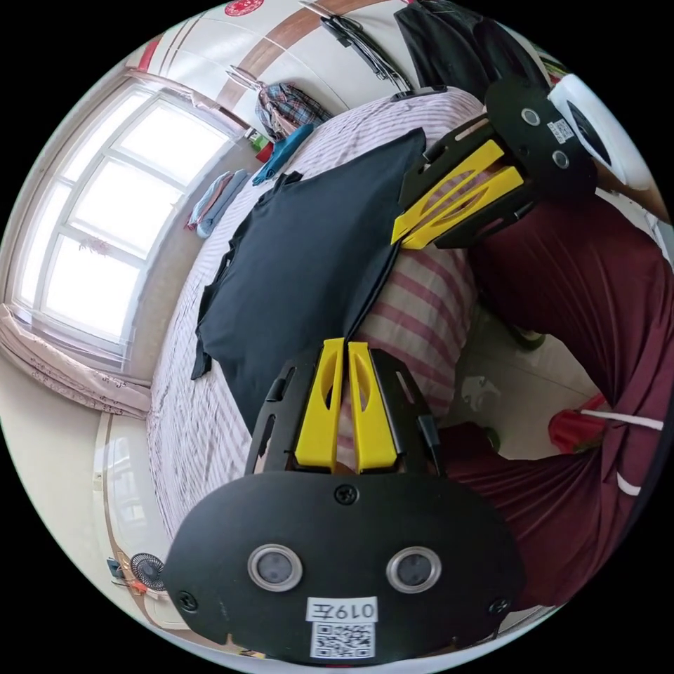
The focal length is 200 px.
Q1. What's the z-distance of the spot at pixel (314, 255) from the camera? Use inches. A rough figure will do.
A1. I'd estimate 15in.

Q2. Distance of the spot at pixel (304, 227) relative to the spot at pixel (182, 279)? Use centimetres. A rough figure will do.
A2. Looks like 271cm.

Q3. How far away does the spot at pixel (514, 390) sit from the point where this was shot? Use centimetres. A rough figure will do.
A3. Close to 69cm.

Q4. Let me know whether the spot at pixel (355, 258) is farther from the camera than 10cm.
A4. yep

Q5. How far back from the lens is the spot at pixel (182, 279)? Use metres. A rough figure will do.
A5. Roughly 2.13m from the viewpoint.

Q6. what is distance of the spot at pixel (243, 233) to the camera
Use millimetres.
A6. It's 826mm away.

